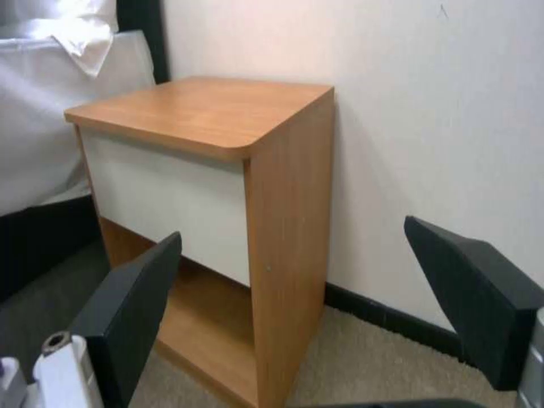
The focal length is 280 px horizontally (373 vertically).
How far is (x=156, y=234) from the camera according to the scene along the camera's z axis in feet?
1.591

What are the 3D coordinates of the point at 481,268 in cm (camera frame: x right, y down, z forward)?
(6.3, 1.4, 8.3)

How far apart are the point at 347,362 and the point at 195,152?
1.738ft

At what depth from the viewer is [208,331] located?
24.52 inches

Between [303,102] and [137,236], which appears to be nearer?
[303,102]

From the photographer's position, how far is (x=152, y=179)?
43.2 cm

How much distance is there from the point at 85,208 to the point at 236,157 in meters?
0.474

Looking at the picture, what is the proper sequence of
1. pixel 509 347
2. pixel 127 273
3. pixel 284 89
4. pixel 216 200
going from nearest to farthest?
pixel 509 347
pixel 127 273
pixel 216 200
pixel 284 89

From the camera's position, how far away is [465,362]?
632 millimetres

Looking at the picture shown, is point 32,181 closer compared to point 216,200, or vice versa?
point 216,200

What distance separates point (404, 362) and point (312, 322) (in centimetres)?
22.4

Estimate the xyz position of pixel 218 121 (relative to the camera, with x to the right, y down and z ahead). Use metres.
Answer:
(-0.078, -0.092, 0.399)

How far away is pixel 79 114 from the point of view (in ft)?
1.485

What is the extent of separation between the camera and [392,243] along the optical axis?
0.639 m

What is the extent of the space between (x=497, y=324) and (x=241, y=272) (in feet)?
1.154

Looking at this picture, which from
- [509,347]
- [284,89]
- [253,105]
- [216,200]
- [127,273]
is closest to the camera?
[509,347]

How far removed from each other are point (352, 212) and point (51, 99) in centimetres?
64.7

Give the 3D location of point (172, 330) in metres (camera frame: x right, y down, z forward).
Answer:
(-0.228, 0.214, 0.628)

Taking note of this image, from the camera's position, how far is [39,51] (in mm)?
501

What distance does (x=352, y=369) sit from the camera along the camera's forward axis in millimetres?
642

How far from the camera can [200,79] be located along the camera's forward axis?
0.687 meters

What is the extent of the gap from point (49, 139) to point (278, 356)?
525mm

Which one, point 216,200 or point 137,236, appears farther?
point 137,236
